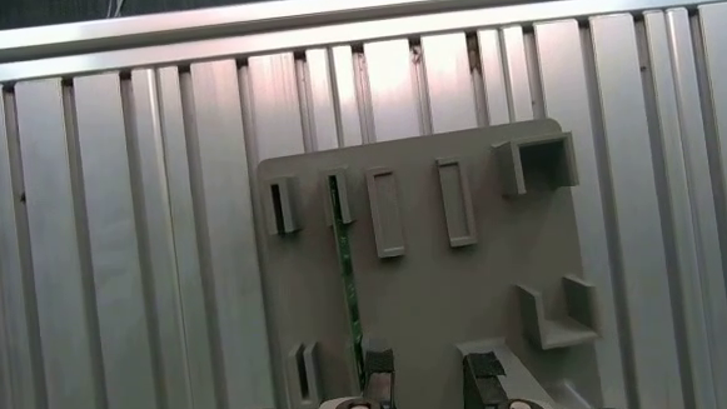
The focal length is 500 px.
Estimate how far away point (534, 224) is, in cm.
33.1
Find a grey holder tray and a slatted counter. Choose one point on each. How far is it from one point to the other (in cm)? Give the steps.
Grey holder tray: pixel (501, 289), depth ≈ 32.9 cm
Slatted counter: pixel (125, 250), depth ≈ 33.1 cm
Difference in the image plane ≈ 25.2 cm
Depth difference = 33.1 - 32.9 = 0.2 cm
Straight-line distance = √(difference in the image plane² + depth difference²) = √(25.2² + 0.2²) = 25.2 cm
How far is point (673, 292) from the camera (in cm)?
33.9
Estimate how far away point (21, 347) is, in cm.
32.7
